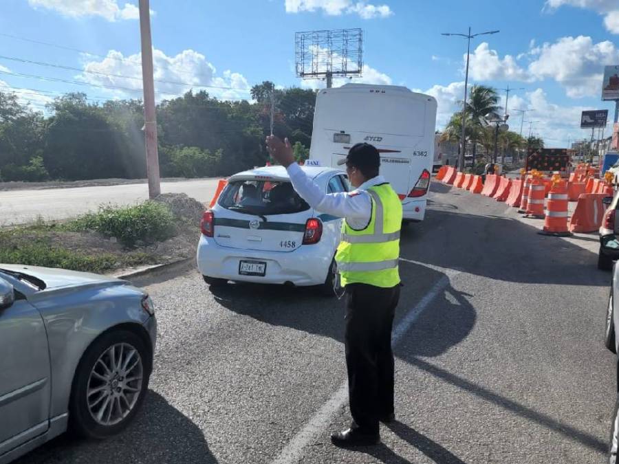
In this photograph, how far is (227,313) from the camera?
583 cm

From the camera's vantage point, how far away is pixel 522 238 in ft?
38.4

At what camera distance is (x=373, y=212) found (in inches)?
123

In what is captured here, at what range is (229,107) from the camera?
233 ft

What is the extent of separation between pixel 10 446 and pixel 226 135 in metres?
66.6

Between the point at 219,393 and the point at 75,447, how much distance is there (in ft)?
3.51

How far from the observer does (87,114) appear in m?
47.3

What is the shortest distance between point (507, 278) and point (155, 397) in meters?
5.83

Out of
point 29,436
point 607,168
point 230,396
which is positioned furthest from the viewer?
point 607,168

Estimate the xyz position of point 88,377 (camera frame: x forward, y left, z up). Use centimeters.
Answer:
(307, 130, -85)

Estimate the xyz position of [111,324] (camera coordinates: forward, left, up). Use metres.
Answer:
(3.23, 1.23, -0.57)

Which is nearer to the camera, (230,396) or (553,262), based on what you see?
(230,396)

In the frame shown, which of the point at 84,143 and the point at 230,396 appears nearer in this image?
the point at 230,396

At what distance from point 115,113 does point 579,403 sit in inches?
2144

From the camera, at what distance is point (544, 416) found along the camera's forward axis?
369cm

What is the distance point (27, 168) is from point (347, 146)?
35.4 metres

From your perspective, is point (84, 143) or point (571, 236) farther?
point (84, 143)

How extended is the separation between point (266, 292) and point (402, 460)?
381 cm

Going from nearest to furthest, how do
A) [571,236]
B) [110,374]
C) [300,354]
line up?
[110,374] < [300,354] < [571,236]

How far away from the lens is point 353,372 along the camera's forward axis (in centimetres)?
328

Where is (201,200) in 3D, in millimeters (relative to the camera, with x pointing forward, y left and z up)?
(20025, 4153, 1212)

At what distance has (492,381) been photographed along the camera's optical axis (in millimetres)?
4231

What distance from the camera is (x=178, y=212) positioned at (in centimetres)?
1141
